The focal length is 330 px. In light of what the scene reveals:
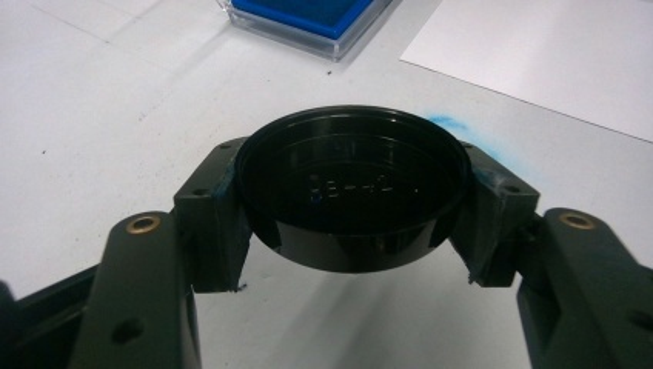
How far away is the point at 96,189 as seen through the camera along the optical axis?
166mm

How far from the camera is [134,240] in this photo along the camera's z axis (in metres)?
0.068

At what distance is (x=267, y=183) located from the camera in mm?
99

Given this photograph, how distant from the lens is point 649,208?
0.133 metres

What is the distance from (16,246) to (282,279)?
0.129 metres

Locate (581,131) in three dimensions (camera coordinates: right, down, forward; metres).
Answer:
(0.120, -0.025, 0.155)

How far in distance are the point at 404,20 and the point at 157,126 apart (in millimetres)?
161

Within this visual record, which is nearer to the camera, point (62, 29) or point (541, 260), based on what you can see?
point (541, 260)

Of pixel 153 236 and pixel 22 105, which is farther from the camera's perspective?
pixel 22 105

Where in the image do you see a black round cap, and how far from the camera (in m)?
[354,188], 0.103 m

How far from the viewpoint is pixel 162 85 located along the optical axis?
0.662 ft

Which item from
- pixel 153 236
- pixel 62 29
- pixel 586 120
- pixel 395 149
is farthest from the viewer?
pixel 62 29

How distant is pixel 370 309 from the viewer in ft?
0.409

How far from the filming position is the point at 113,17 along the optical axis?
0.247 meters

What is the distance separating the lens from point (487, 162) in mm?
91

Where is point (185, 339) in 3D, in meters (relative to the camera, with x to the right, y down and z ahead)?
(-0.022, 0.024, 0.051)

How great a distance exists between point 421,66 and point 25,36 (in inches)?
11.25

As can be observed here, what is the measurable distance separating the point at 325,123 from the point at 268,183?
1.02 inches
